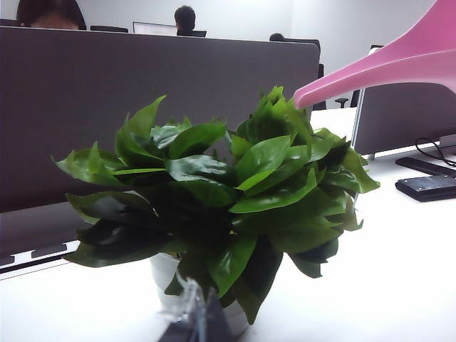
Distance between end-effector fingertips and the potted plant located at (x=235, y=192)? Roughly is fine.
It's 16 centimeters.
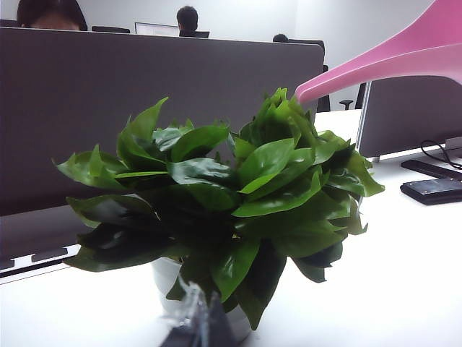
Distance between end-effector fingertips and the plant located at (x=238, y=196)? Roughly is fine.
It's 16 centimeters.
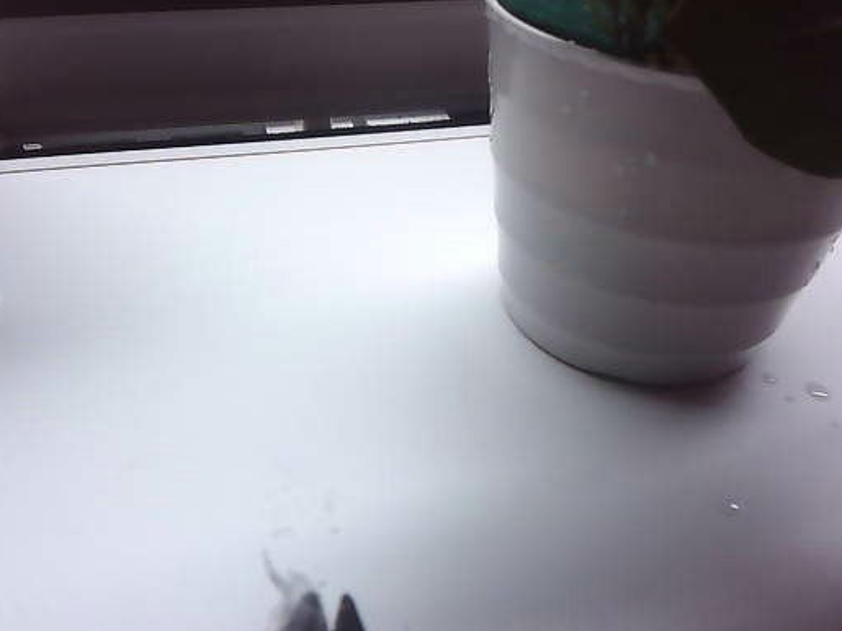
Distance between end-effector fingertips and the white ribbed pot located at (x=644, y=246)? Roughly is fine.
It's 19 centimeters.
